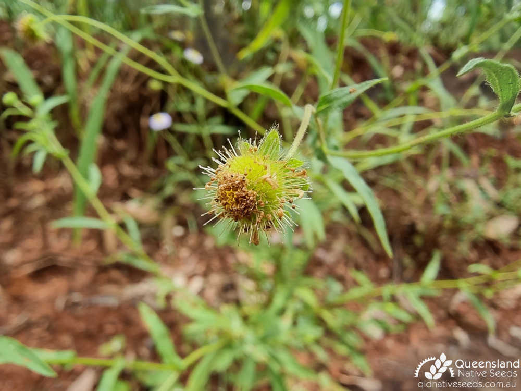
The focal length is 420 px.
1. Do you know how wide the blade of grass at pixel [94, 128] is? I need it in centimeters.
0.6 centimetres.
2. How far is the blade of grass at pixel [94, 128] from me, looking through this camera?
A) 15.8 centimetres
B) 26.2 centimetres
A
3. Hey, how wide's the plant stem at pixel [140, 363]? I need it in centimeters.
0.2 centimetres.
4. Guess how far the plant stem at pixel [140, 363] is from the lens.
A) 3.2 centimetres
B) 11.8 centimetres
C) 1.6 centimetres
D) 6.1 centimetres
B
